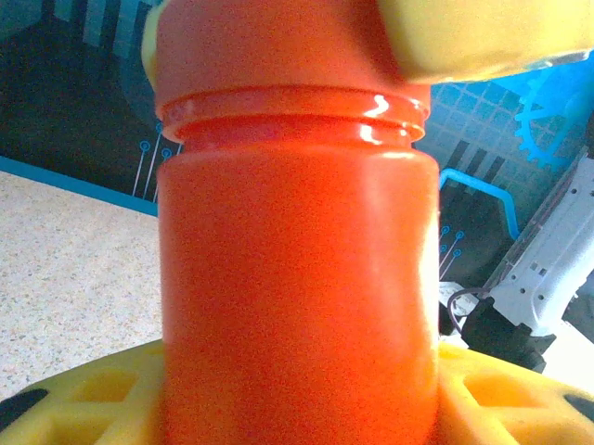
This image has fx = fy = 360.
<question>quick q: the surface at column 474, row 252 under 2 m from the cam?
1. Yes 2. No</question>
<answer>1</answer>
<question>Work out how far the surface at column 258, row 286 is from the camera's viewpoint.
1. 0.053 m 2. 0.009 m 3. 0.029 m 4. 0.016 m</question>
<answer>1</answer>
